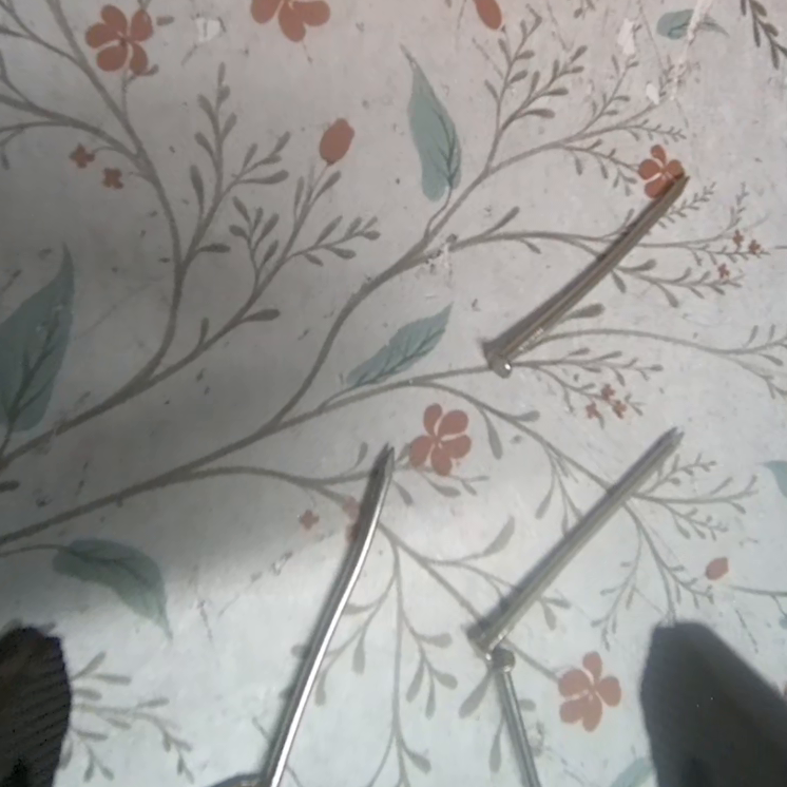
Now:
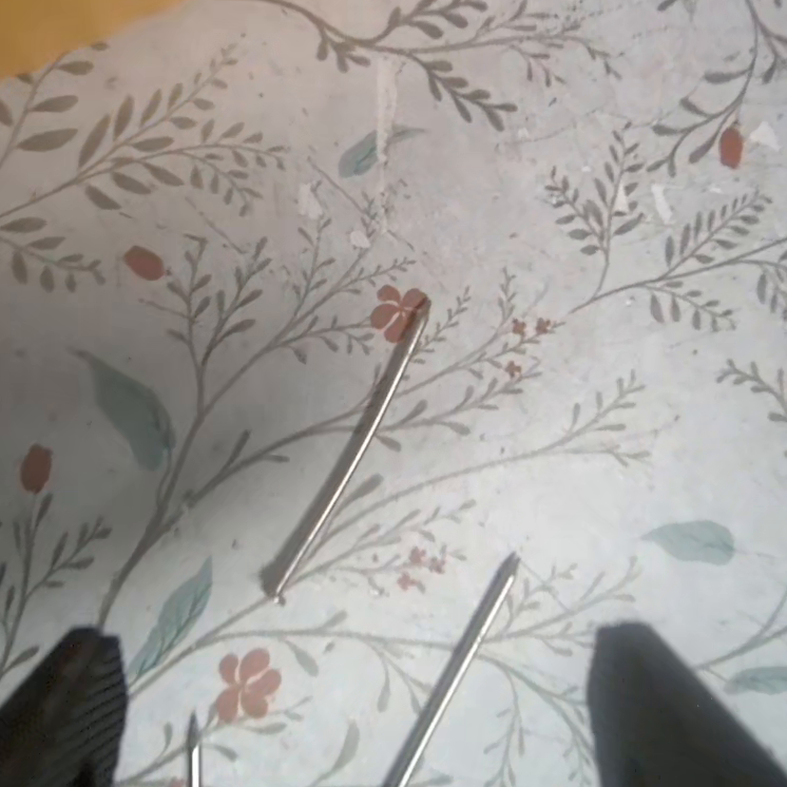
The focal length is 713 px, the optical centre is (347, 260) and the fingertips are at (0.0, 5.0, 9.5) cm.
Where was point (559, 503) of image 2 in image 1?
[719, 403]
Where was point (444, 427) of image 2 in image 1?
[661, 291]
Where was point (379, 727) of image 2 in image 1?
[531, 531]
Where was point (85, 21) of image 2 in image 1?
out of view
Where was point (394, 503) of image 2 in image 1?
[605, 337]
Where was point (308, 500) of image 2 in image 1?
[543, 297]
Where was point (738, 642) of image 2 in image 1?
out of view
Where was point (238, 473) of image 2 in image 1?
[498, 242]
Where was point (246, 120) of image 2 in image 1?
out of view
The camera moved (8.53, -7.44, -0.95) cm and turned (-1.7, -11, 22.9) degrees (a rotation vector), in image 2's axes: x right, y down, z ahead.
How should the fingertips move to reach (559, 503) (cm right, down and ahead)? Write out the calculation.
Match in image 1: (719, 403)
Lens distortion: small
Without the rotation = (719, 403) rotated by (1.7, 11, -22.9) degrees = (938, 194)
Parallax in x = 938 - 559 = 379 px
Pixels from centre = 938 - 347 = 591 px
Depth = (focal length × move right - pixels from centre × move ahead) / parallax = (713 × 8.53 - 591 × (-0.95)) / 379 = (6081.89 - (-561.45)) / 379 = 6643.34 / 379 = 17.5 cm
Right of the camera ≈ 5.2 cm
Down from the camera ≈ 5.6 cm
Offset = (right, down, depth) - fingertips = (5.2, 5.6, 17.5) - (0.0, 5.0, 9.5) = (5.2, 0.6, 8.0) cm
Would closing now pinch that exact spot? no
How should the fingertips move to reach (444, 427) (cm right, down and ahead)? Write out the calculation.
Match in image 1: (661, 291)
Lens distortion: small
Without the rotation = (661, 291) rotated by (1.7, 11, -22.9) degrees = (820, 105)
Parallax in x = 820 - 444 = 376 px
Pixels from centre = 820 - 347 = 473 px
Depth = (focal length × move right - pixels from centre × move ahead) / parallax = (713 × 8.53 - 473 × (-0.95)) / 376 = (6081.89 - (-449.35)) / 376 = 6531.24 / 376 = 17.4 cm
Right of the camera ≈ 2.4 cm
Down from the camera ≈ 3.8 cm
Offset = (right, down, depth) - fingertips = (2.4, 3.8, 17.4) - (0.0, 5.0, 9.5) = (2.4, -1.2, 7.9) cm
Would closing now pinch that exact spot? no
